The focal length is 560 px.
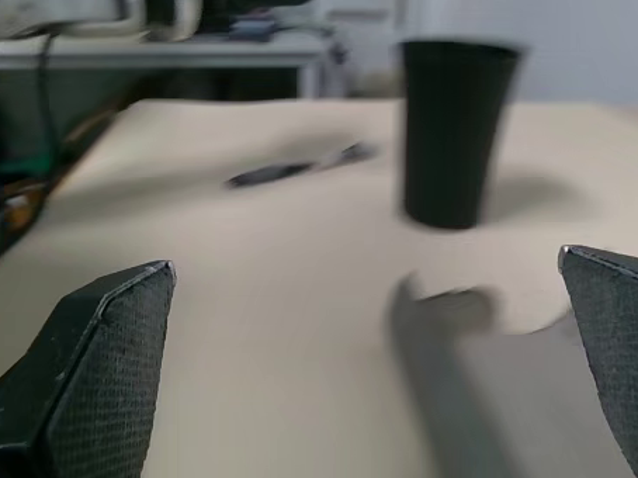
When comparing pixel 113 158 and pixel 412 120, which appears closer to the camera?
pixel 412 120

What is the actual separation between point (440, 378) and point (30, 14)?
30.5 centimetres

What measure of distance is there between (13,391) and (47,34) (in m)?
0.345

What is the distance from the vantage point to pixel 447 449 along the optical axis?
19.5cm

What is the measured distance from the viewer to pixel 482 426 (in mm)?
179

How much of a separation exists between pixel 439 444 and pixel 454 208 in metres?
0.204

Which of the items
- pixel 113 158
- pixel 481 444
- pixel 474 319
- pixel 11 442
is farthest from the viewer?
pixel 113 158

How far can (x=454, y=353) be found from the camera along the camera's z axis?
0.858 ft

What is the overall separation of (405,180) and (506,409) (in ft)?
0.626

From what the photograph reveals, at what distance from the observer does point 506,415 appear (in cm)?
22.8

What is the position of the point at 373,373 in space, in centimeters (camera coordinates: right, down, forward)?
(2.5, 6.1, 25.5)

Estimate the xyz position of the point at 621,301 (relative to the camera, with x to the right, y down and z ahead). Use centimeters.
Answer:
(4.5, 0.9, 8.2)

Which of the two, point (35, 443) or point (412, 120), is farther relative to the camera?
point (412, 120)

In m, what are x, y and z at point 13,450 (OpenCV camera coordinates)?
(-0.031, 0.021, 0.055)

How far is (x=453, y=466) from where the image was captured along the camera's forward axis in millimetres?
189

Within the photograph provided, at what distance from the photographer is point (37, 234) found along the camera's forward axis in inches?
14.83

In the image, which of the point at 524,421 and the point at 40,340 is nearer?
the point at 40,340

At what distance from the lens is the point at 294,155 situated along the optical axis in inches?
19.90

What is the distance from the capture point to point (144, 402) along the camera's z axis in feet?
0.269

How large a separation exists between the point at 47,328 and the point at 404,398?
0.639 feet

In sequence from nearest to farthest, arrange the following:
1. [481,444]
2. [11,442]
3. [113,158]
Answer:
[11,442] → [481,444] → [113,158]

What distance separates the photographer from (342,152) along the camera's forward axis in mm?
512

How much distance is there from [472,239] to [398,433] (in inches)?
7.23
